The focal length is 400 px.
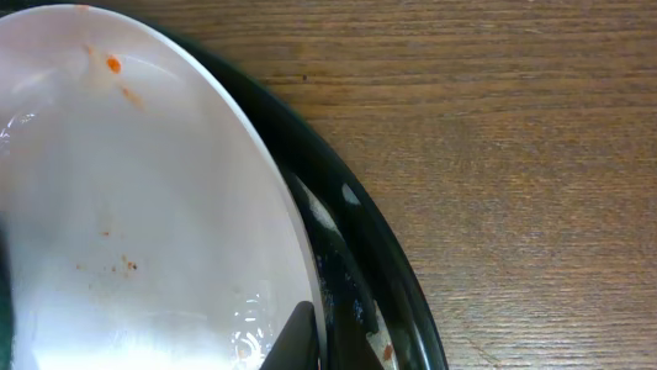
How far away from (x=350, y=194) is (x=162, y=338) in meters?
0.08

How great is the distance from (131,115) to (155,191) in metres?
0.03

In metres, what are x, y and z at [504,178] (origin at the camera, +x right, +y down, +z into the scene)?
(0.072, -0.003, 0.165)

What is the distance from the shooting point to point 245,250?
12.1cm

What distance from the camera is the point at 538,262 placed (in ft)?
0.53

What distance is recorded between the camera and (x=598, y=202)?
16.4 centimetres

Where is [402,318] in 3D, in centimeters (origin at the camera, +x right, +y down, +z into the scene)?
(2.6, 4.6, 14.0)

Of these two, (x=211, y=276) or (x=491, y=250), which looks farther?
(x=491, y=250)

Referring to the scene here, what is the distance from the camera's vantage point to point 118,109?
135mm

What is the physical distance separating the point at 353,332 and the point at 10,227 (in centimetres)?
14.7

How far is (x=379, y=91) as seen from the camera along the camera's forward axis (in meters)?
0.17

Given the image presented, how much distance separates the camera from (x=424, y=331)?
0.14 meters

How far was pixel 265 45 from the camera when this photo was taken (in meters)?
0.17

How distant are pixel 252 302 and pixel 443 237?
0.272 ft

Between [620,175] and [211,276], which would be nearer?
[211,276]

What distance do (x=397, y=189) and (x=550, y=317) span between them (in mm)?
80

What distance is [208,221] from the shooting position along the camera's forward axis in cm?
12.6

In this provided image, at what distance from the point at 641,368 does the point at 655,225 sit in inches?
2.24

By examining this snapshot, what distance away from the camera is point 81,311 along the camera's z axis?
143mm

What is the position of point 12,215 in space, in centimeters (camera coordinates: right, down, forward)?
(-12.0, 1.2, 14.9)

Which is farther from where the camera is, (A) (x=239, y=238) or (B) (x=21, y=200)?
(B) (x=21, y=200)
